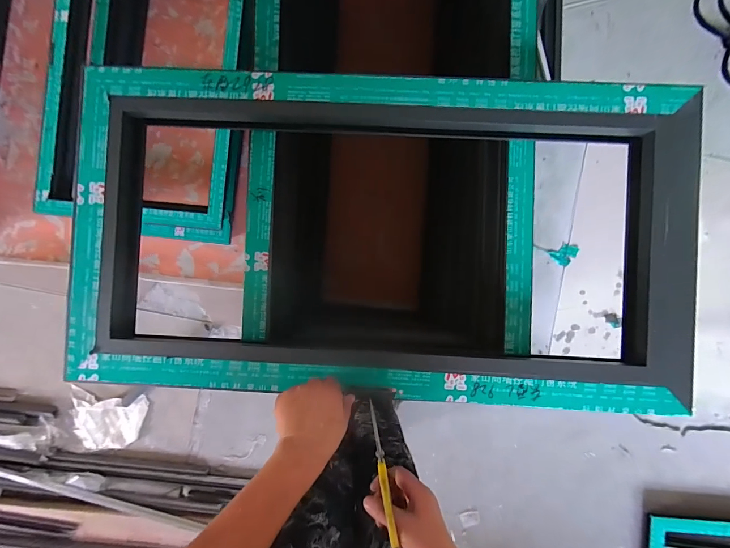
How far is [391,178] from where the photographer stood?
1.177m

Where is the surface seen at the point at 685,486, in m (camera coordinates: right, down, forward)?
(1.155, 0.765, 1.192)

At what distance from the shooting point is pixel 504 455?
1219mm

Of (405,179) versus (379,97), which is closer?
(379,97)

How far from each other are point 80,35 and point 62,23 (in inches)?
1.81

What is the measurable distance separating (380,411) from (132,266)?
2.474 ft

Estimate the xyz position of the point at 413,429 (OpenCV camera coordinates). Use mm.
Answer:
(174, 556, 1208)

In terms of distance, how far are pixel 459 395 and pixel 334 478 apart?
0.343 metres

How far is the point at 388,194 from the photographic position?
47.15 inches

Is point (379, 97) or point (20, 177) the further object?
point (20, 177)

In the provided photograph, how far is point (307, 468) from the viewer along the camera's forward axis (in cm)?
36.8

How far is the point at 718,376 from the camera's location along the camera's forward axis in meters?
1.214

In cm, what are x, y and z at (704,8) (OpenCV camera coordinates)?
(123.8, -96.4, 123.4)

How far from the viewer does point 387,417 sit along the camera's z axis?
39.75 inches

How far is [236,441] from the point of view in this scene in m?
1.226

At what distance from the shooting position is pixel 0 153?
1.281 m

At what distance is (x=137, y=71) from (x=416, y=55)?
3.038 ft

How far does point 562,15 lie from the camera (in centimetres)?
120.9

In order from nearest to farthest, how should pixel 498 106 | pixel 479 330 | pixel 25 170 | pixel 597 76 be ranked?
1. pixel 498 106
2. pixel 479 330
3. pixel 597 76
4. pixel 25 170

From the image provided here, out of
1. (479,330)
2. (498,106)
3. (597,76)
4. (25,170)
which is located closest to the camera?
(498,106)

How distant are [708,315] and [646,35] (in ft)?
3.447

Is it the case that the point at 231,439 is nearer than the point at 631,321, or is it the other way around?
the point at 631,321

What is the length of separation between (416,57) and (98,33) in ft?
3.414
